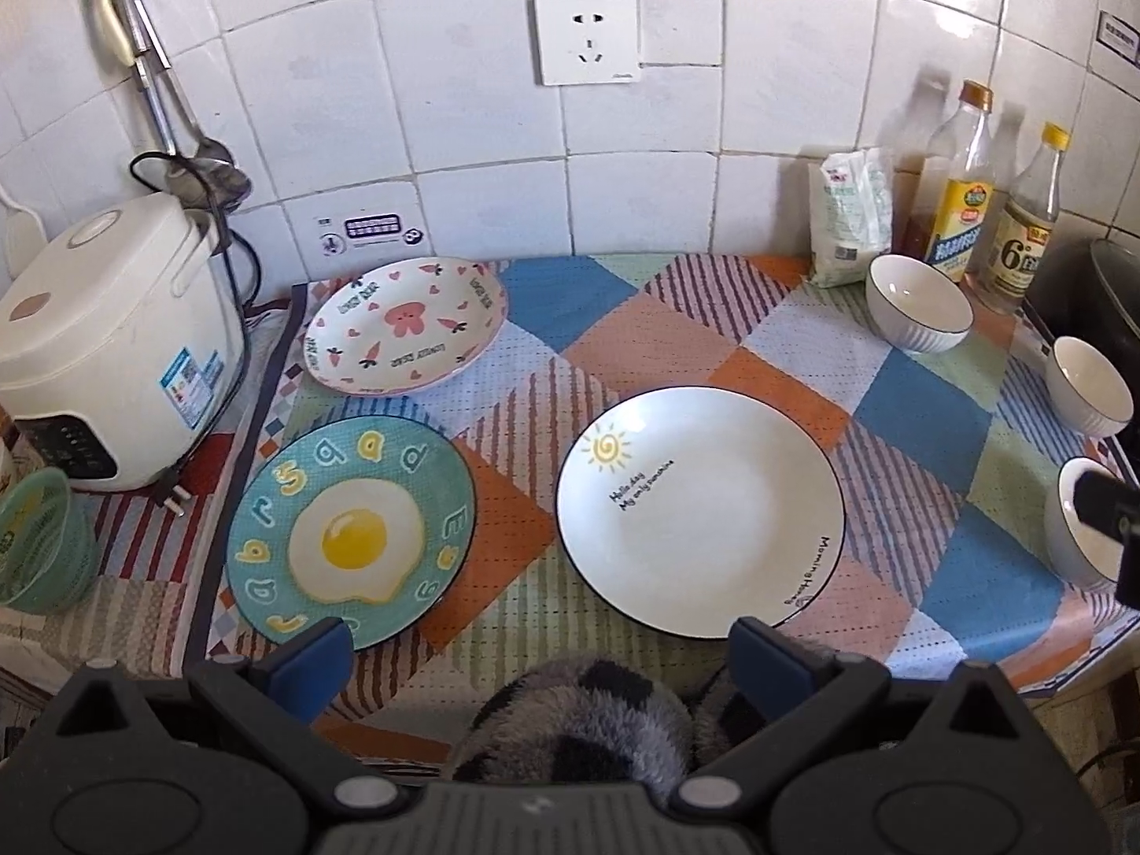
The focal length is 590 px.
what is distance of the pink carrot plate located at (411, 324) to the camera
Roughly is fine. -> 57 cm.
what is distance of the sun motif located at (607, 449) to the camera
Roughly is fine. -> 44 cm.
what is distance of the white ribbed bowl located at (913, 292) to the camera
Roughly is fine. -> 49 cm.
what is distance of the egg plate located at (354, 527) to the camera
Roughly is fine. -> 44 cm.
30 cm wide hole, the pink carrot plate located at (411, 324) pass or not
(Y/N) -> Y
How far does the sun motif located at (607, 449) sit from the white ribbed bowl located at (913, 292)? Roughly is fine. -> About 38 cm, straight-line.
